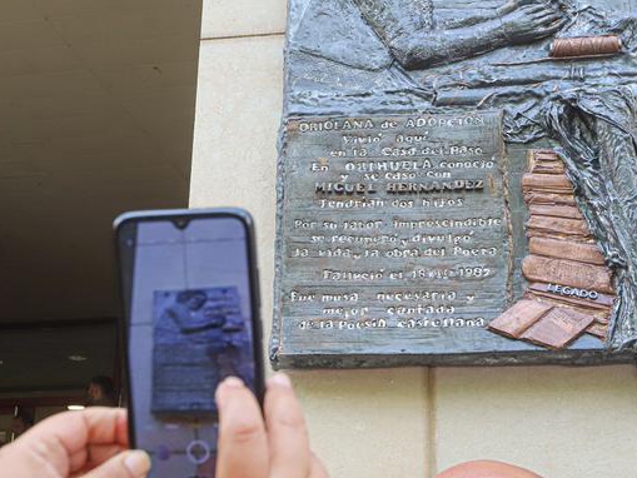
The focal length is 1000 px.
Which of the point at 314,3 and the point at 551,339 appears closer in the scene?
the point at 551,339

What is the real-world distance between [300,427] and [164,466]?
0.19m

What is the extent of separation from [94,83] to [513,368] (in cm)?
520

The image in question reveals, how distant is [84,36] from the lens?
22.2ft

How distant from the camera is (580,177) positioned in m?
2.94

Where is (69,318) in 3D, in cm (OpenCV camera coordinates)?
(-330, 106, 1354)

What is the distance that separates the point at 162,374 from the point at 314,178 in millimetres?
2091

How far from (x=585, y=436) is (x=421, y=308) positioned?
603 mm

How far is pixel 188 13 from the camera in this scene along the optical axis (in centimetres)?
641

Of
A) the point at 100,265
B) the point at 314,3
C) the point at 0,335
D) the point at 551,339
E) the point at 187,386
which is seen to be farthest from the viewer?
the point at 0,335

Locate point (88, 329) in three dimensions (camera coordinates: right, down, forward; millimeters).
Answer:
(-3046, 1205, 13504)

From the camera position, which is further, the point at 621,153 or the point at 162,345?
the point at 621,153

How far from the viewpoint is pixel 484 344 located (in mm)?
2797

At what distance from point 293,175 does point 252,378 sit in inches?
84.1

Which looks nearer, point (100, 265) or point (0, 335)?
point (100, 265)

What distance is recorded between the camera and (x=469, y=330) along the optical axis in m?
2.82

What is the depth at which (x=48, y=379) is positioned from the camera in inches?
516

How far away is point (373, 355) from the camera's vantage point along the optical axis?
9.36 ft

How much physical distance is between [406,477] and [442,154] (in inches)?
38.2

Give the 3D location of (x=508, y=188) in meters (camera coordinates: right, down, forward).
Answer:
(0.57, -0.15, 2.98)

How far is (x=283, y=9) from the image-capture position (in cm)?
355

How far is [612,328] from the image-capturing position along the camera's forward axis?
2.74 m

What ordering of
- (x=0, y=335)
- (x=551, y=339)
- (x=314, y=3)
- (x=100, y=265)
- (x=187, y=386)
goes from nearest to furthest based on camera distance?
(x=187, y=386) → (x=551, y=339) → (x=314, y=3) → (x=100, y=265) → (x=0, y=335)
